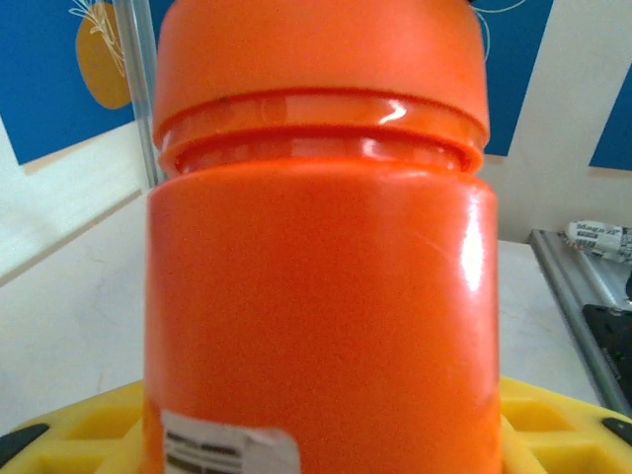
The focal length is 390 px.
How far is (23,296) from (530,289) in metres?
0.667

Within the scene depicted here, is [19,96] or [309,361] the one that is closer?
[309,361]

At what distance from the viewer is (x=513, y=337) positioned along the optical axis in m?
0.454

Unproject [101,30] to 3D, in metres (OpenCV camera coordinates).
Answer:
(-0.347, -0.332, 0.619)

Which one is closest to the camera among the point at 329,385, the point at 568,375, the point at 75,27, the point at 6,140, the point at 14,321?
the point at 329,385

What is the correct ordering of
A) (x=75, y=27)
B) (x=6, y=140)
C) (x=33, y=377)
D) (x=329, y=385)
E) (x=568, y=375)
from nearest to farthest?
(x=329, y=385) → (x=33, y=377) → (x=568, y=375) → (x=6, y=140) → (x=75, y=27)

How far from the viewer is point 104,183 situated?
67.9 cm

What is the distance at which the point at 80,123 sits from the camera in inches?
23.95

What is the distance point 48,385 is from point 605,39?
2.618 ft

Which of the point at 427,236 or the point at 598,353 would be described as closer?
the point at 427,236

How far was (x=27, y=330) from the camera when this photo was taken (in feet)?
1.420

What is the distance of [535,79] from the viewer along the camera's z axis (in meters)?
0.577

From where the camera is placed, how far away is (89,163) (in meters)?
0.639

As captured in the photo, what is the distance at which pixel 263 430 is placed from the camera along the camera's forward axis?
50 mm

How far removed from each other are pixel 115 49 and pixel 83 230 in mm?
311

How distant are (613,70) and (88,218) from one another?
33.24 inches

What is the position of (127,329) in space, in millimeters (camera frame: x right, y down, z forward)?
(-216, 106, 441)

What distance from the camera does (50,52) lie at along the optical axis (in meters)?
0.539

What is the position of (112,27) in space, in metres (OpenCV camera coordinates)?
(-0.340, -0.348, 0.638)

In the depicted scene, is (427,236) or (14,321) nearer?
(427,236)

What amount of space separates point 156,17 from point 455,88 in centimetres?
77.1

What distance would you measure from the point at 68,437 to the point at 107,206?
725mm

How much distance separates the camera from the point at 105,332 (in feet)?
1.432
